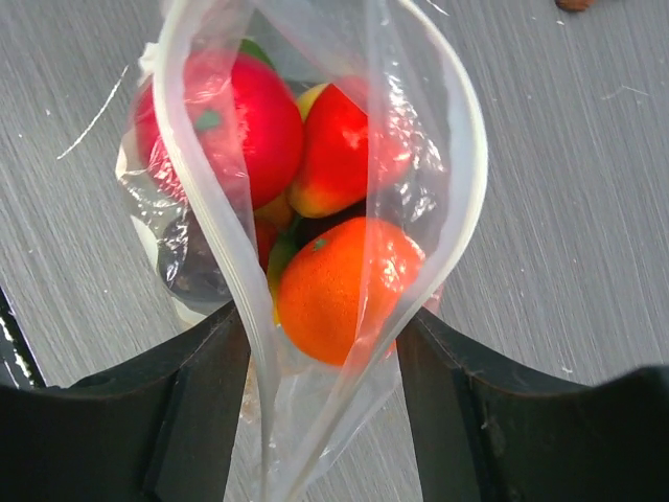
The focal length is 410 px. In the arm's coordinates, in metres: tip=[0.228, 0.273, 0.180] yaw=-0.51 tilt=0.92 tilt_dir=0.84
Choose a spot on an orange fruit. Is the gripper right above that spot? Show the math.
Orange fruit: at (321, 279)
Going straight down, the gripper lands at: (303, 297)
Gap right in the image ≈ 0.008 m
Gap up in the image ≈ 0.008 m
Image right, in the arm's axes = (cos(yaw), sin(yaw)) = (cos(-0.51), sin(-0.51)) = (0.873, -0.488)
Image up, in the arm's axes = (-sin(yaw), cos(yaw)) = (0.488, 0.873)
Move = gap right × image right + gap up × image up = 0.008 × (0.873, -0.488) + 0.008 × (0.488, 0.873) = (0.011, 0.003) m
Target = tip + move = (0.228, 0.273) + (0.011, 0.003) = (0.239, 0.276) m
Length of the move = √(0.011² + 0.003²) = 0.011 m
Lined up (within 0.02 m)? 0.011 < 0.02, so yes
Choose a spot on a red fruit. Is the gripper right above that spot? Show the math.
Red fruit: at (268, 131)
Going straight down, the gripper lands at: (303, 297)
Gap right in the image ≈ -0.016 m
Gap up in the image ≈ 0.070 m
Image right, in the arm's axes = (cos(yaw), sin(yaw)) = (cos(-0.51), sin(-0.51)) = (0.873, -0.488)
Image up, in the arm's axes = (-sin(yaw), cos(yaw)) = (0.488, 0.873)
Move = gap right × image right + gap up × image up = -0.016 × (0.873, -0.488) + 0.070 × (0.488, 0.873) = (0.020, 0.069) m
Target = tip + move = (0.228, 0.273) + (0.020, 0.069) = (0.248, 0.342) m
Length of the move = √(0.020² + 0.069²) = 0.072 m
Lined up (within 0.02 m)? 0.072 ≥ 0.02, so no
